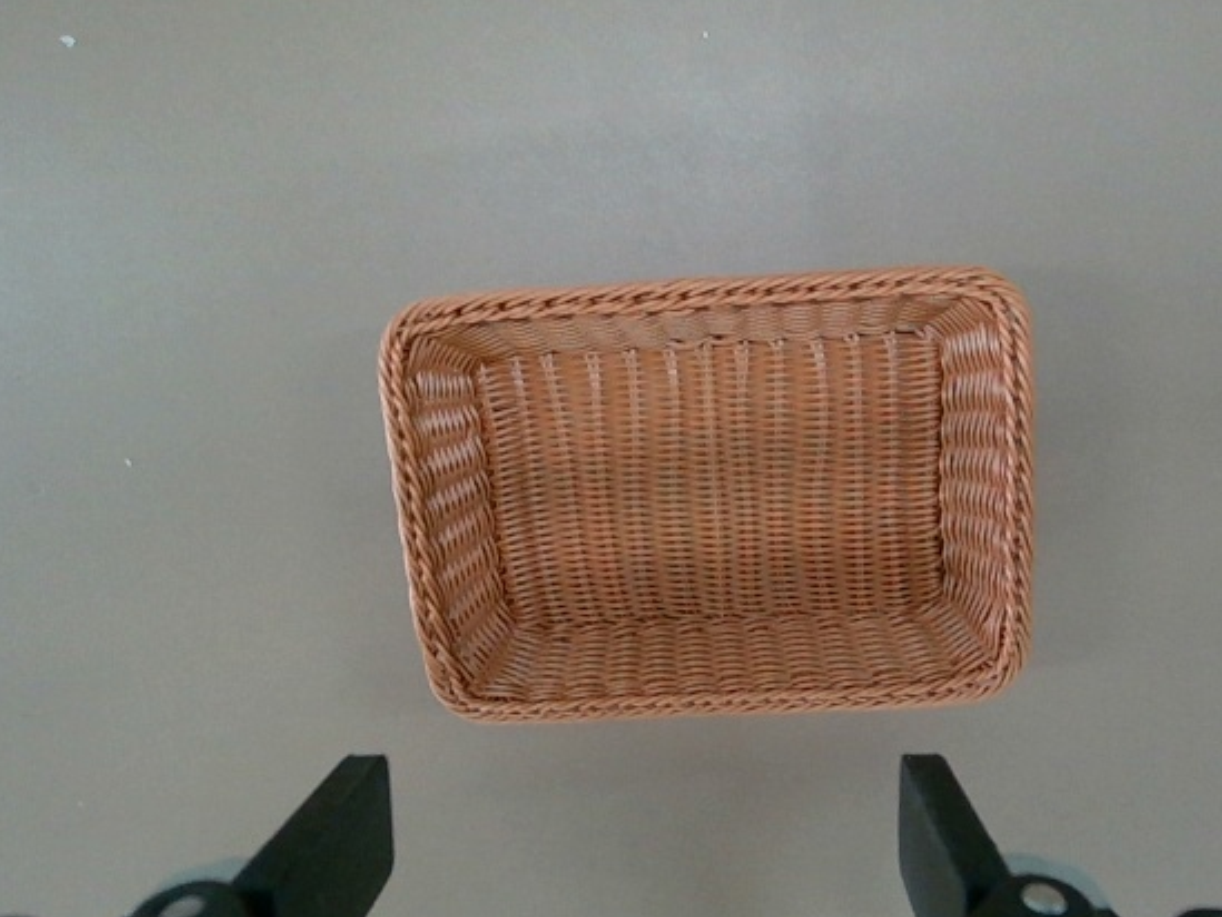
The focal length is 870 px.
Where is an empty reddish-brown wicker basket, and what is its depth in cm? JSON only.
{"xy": [706, 303], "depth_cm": 44.2}
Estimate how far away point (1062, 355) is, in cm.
50.2
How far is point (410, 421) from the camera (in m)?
0.46
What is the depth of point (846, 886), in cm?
57.1
